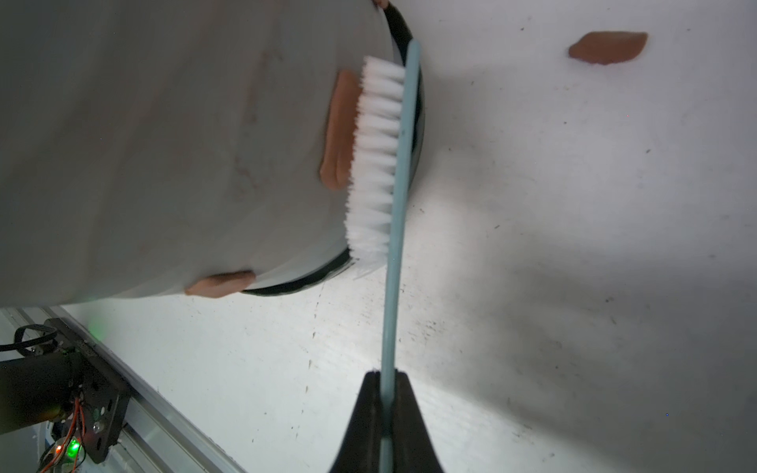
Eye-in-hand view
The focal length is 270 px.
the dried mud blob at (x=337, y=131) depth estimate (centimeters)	9.5
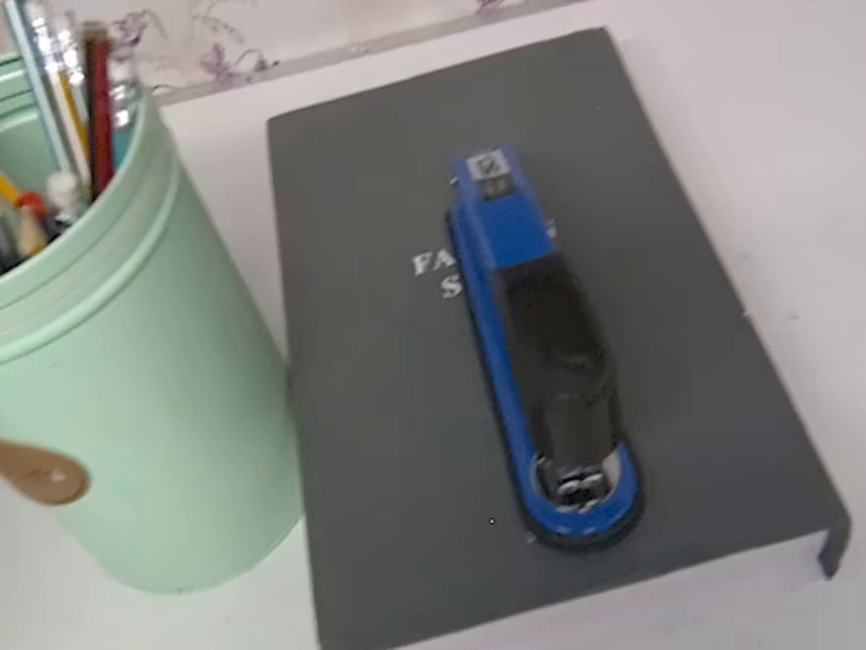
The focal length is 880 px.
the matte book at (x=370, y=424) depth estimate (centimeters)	32.0
